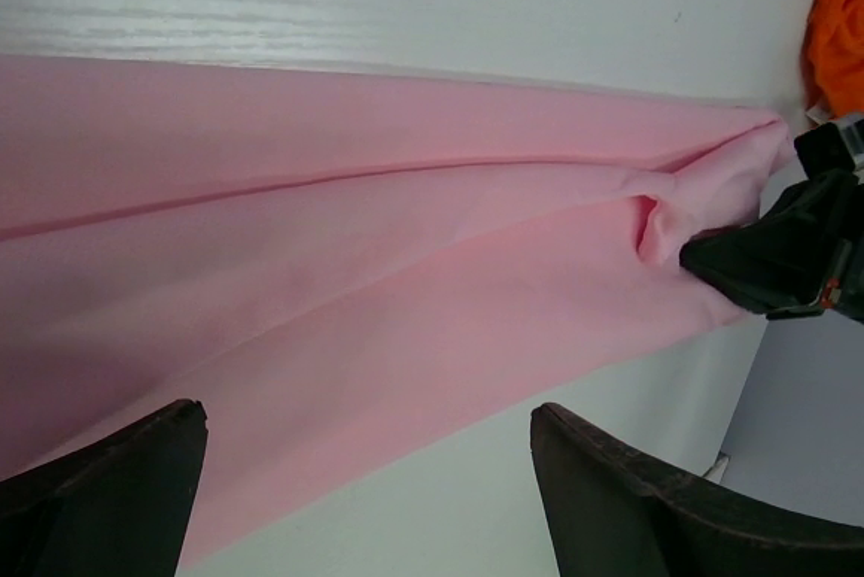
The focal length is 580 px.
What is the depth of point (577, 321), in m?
0.323
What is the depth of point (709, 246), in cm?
39.2
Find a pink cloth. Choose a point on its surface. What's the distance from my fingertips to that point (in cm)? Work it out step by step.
Where the fingertips would meet: pixel (368, 404), depth: about 14.9 cm
Pink cloth: pixel (359, 264), depth: about 20.1 cm
Ahead = object depth - fingertip depth = 20.1 - 14.9 = 5.2 cm
Right of the fingertips: about -0.5 cm
Down from the fingertips: about -4.2 cm
Straight-line distance = sqrt(ahead^2 + right^2 + down^2) = sqrt(5.2^2 + (-0.5)^2 + (-4.2)^2) = 6.7 cm
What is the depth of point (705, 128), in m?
0.352
